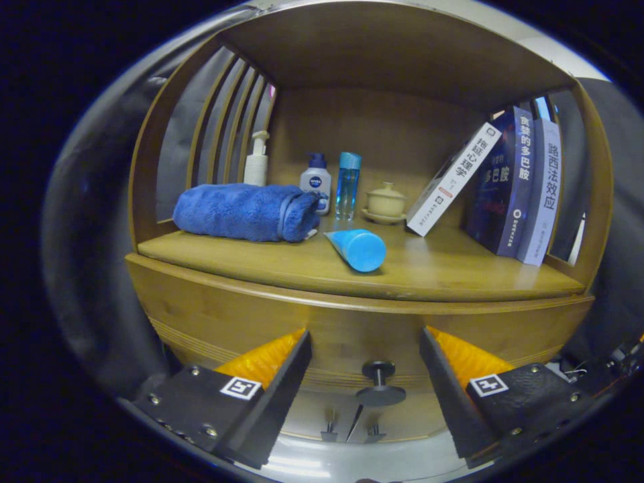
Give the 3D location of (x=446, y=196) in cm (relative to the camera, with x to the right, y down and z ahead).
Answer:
(17.7, -7.8, 27.7)

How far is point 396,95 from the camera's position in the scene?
0.379 metres

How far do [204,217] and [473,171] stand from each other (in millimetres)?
360

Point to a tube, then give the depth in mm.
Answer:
(355, 247), 153 mm

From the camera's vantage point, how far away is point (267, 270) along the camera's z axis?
0.161 meters

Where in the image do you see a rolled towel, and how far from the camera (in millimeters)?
(239,212), 211 millimeters

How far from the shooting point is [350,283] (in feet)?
0.488

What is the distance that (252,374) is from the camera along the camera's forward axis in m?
0.085

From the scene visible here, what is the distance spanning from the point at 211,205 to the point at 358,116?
389mm

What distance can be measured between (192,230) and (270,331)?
169mm

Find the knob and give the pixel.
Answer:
[377,382]

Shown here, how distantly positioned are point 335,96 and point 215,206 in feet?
1.352

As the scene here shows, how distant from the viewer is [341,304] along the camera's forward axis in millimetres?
133

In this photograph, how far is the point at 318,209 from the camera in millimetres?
421

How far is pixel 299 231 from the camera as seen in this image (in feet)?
0.747

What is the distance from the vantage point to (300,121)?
0.436 meters

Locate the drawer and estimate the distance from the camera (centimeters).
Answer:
(229, 316), 14.8 centimeters

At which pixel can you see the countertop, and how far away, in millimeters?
(443, 268), 179 millimeters

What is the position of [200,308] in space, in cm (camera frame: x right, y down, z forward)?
(-10.2, 5.9, 15.2)

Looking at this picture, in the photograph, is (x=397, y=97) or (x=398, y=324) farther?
(x=397, y=97)

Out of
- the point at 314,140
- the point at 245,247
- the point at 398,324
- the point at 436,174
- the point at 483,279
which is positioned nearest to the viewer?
the point at 398,324

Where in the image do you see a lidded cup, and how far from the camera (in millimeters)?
[385,201], 359 millimeters
